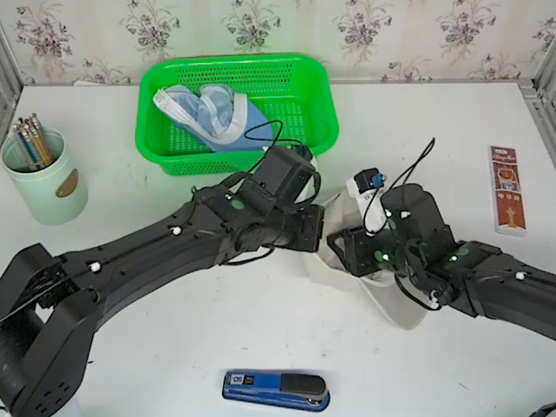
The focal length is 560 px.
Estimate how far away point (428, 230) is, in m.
0.682
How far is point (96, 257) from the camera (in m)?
0.503
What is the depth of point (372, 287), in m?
0.837
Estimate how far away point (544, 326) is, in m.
0.544
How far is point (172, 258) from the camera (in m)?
0.533
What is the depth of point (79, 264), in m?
0.485
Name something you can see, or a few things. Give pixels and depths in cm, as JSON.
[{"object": "coloured pencils bundle", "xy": [35, 145], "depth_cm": 92.3}, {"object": "mint green pencil cup", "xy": [55, 193], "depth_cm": 93.8}, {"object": "red bookmark strip", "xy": [508, 203], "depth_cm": 102.2}]
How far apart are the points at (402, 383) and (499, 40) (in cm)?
75.0
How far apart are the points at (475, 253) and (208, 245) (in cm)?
32.2
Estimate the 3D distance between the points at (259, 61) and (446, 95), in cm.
42.6
